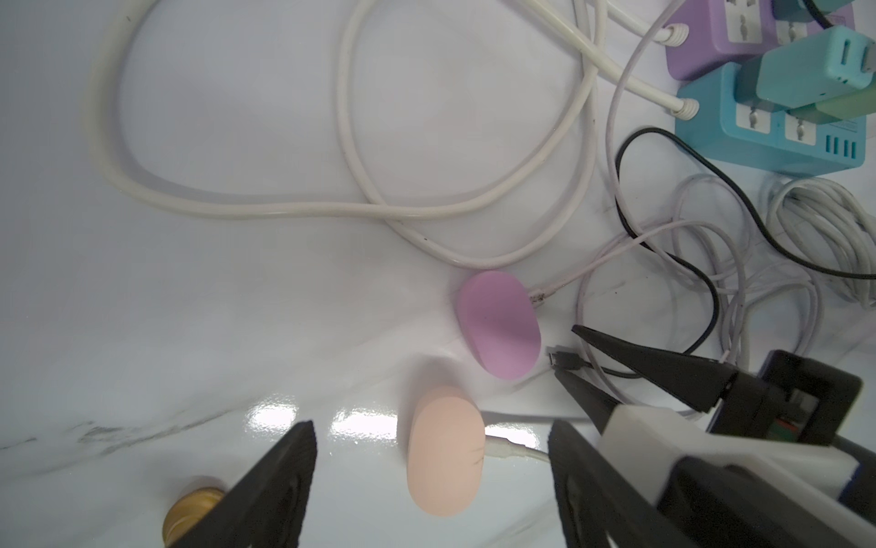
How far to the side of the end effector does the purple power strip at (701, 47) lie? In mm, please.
187 right
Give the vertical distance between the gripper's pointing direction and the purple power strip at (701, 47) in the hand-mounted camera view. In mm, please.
120 up
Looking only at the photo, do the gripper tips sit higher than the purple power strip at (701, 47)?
no
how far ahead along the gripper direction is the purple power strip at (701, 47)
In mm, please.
192
